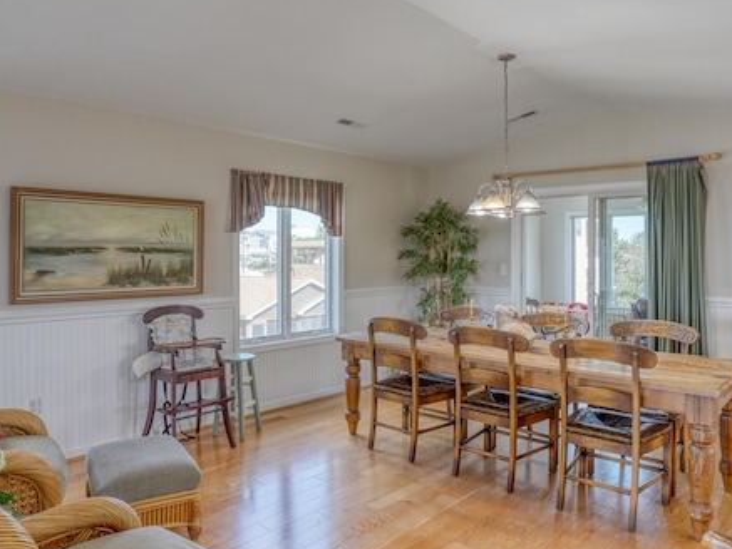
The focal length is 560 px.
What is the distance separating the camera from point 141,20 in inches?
121

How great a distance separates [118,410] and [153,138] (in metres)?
2.08

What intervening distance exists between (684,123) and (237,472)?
15.3ft

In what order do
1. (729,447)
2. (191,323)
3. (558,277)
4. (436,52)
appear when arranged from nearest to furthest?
(729,447)
(436,52)
(191,323)
(558,277)

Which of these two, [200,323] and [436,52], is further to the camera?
[200,323]

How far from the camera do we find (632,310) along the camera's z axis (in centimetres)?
523

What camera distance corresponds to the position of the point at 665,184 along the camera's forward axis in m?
4.85

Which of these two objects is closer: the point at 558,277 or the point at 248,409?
the point at 248,409

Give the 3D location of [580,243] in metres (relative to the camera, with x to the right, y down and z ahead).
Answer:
(2.47, -0.36, 6.29)

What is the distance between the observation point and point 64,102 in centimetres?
396

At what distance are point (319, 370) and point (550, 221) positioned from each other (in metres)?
3.33

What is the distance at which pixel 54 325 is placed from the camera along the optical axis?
400cm

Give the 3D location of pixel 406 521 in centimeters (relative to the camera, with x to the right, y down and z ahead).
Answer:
(22, 131, 302)

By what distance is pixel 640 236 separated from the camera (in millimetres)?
5207

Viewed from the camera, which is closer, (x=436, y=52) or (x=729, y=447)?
(x=729, y=447)

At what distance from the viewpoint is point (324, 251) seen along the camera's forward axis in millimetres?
5826

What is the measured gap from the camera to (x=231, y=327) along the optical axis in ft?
16.3

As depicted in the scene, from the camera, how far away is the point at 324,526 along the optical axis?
299cm

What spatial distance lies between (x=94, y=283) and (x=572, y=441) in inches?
132

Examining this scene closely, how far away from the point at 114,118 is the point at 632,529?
427cm

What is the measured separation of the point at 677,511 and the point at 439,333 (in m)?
1.89

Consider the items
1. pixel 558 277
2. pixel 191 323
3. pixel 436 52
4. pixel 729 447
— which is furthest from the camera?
pixel 558 277

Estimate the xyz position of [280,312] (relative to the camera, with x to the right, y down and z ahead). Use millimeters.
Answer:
(-807, 356, 5444)
